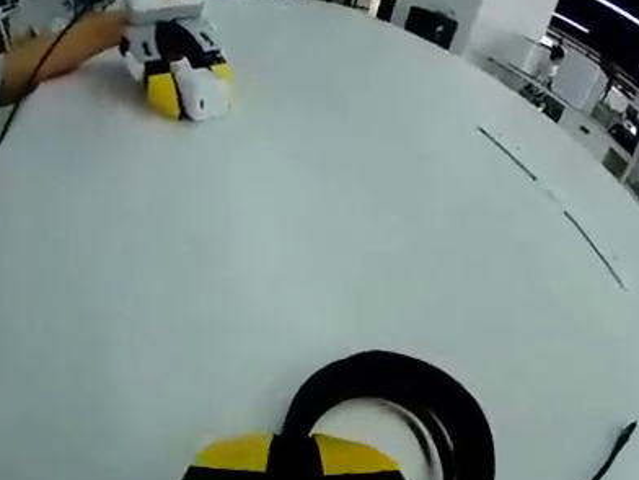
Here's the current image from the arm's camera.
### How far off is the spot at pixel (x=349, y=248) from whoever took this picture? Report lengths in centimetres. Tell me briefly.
The depth of the spot at pixel (x=349, y=248) is 19.5 cm.

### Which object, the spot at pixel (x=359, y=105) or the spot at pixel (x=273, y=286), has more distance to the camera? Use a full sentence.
Out of the spot at pixel (x=359, y=105) and the spot at pixel (x=273, y=286), the one further from the camera is the spot at pixel (x=359, y=105).

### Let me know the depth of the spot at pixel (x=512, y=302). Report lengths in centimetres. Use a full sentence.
Along the camera's viewing axis, the spot at pixel (x=512, y=302) is 20.1 cm out.

